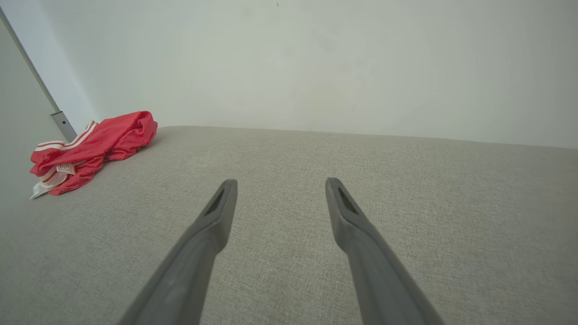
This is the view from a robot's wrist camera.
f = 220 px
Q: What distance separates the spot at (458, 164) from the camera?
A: It's roughly 285 mm from the lens.
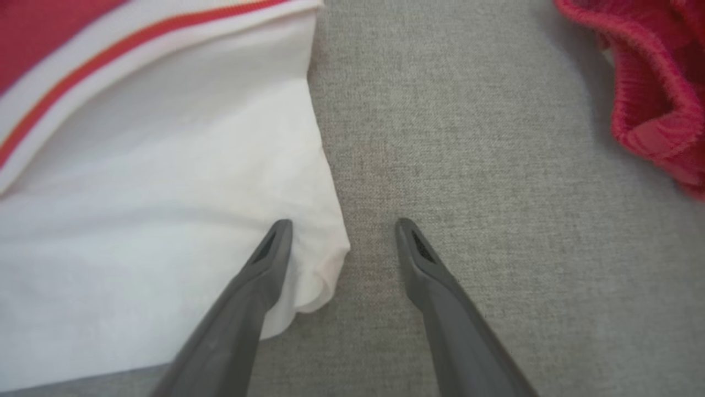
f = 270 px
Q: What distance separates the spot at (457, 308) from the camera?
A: It's roughly 72 mm from the lens.
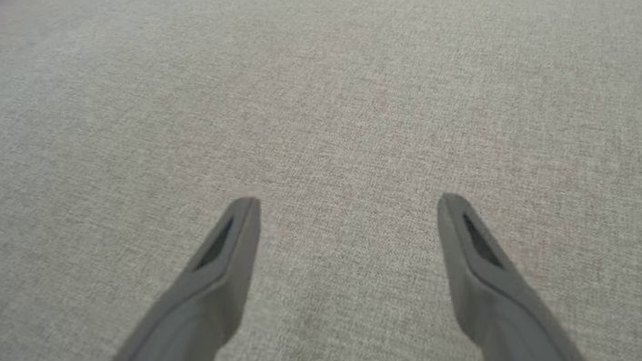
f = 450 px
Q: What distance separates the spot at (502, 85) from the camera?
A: It's roughly 205 mm from the lens.
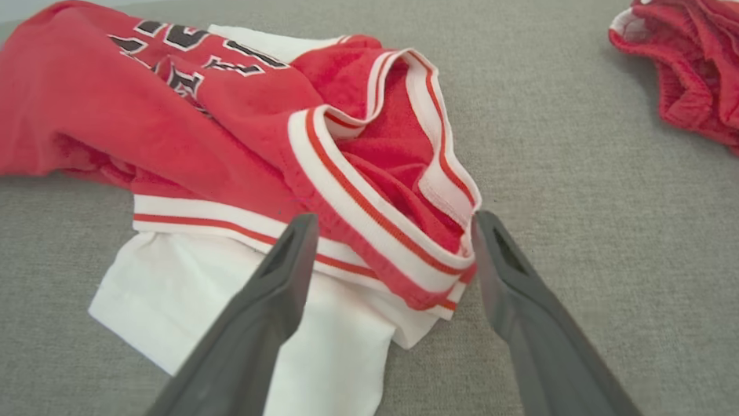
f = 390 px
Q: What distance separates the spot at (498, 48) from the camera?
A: It's roughly 260 mm from the lens.
